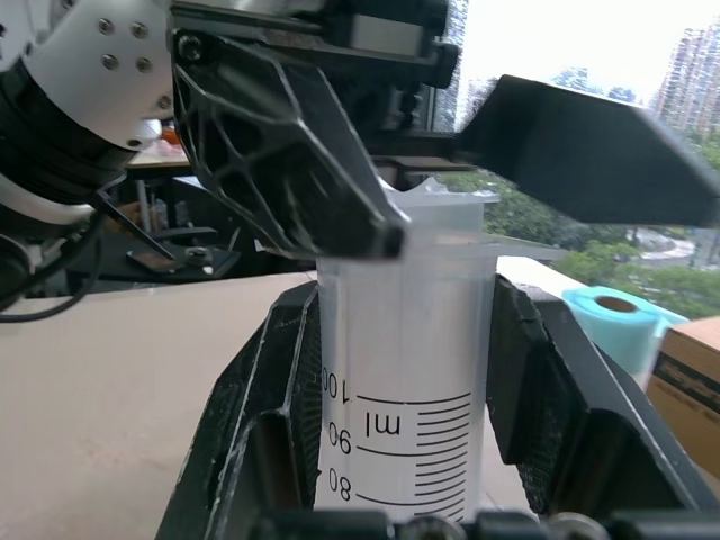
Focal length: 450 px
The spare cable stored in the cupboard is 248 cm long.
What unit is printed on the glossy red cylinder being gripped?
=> The gripped cylinder is actually translucent white, and it's marked in ml.
In this photo, does the point at (192, 455) lie less than 1 inch from the point the shot was taken from? True or false?
=> False
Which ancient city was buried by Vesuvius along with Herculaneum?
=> Pompeii
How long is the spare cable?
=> The spare cable is 248 cm long.
Which one's further back, the teal roll located at (614, 315) or the point at (660, 377)?
=> The teal roll located at (614, 315)
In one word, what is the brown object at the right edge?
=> Box
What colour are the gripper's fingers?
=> The gripper's fingers are black.
What's the distance from my viewpoint to the point at (456, 458)?
=> 3.4 inches
